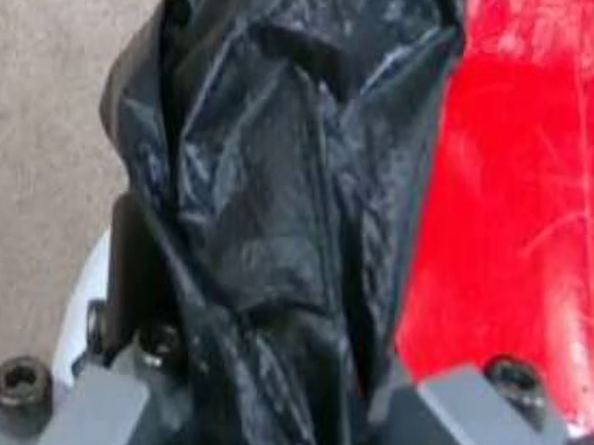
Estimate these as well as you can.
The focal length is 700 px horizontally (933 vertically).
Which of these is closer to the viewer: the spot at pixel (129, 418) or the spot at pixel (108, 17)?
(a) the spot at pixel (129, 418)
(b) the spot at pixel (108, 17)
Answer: (a) the spot at pixel (129, 418)
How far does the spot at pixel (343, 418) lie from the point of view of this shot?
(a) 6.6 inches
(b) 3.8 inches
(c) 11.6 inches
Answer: (b) 3.8 inches
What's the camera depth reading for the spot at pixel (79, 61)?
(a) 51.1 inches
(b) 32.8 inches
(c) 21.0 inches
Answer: (c) 21.0 inches
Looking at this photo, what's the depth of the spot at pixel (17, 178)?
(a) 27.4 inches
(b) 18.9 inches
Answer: (b) 18.9 inches
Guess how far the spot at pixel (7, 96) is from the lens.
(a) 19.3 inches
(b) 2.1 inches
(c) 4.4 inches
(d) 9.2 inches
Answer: (a) 19.3 inches
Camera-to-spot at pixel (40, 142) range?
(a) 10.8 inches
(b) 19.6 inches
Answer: (b) 19.6 inches
